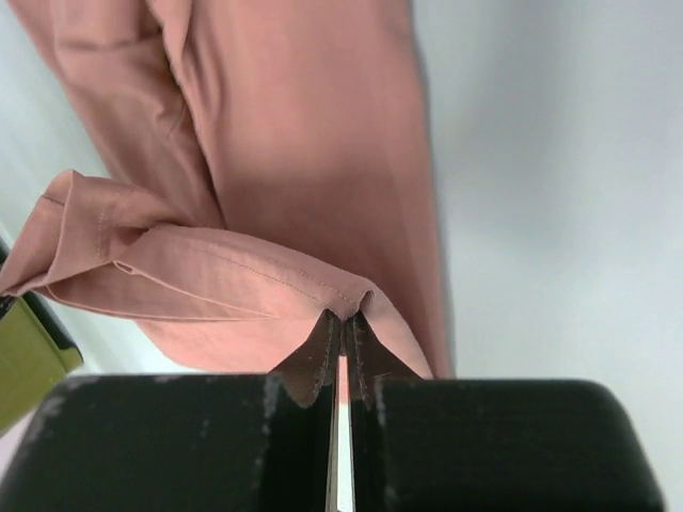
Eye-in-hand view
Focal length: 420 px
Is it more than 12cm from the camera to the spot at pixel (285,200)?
yes
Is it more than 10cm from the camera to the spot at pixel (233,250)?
yes
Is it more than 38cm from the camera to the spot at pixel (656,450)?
no
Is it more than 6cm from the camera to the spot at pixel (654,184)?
yes
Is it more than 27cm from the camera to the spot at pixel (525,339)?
no
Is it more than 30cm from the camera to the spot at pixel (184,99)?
no
